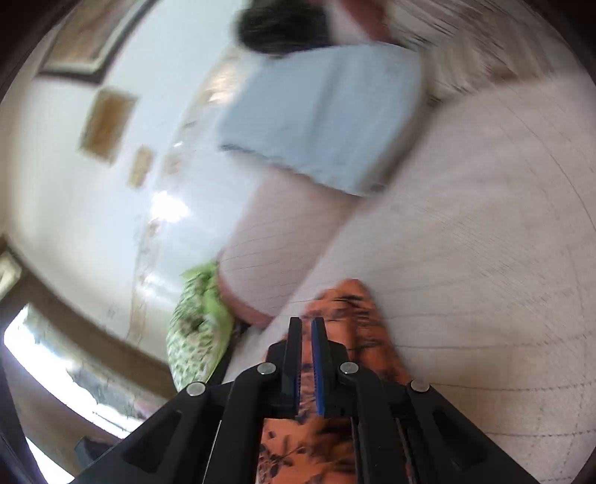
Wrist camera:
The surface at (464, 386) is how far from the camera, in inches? 4.7 in or so.
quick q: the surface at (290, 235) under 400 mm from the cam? No
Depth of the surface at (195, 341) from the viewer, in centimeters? About 59.2 cm.
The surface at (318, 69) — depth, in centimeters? Estimated at 35.0 cm.
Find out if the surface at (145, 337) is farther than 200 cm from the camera No
